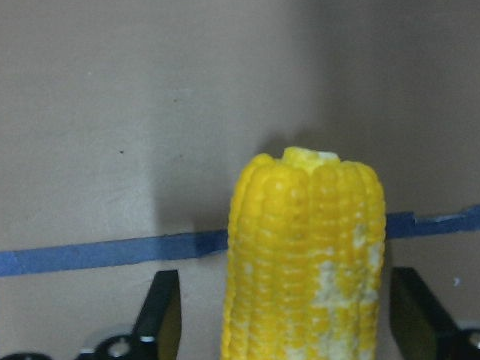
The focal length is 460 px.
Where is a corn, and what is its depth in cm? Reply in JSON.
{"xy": [307, 221], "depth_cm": 13.7}
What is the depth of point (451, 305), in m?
0.180
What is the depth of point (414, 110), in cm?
17.9
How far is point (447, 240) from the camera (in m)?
0.180
